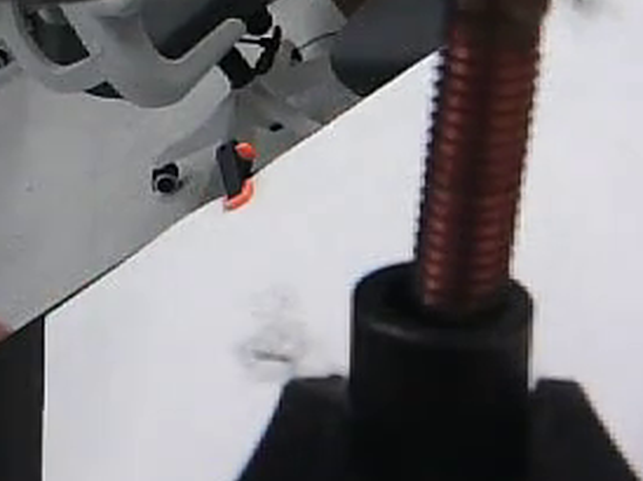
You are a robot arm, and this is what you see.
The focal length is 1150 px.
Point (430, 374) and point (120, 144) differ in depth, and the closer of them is point (430, 374).
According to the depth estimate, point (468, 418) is 10.7 centimetres from the camera.
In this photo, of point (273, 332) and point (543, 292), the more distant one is point (273, 332).
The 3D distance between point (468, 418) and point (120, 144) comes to 208.8 centimetres.
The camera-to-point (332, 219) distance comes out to 55.0 centimetres.
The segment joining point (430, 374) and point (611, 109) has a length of 40.9 centimetres.
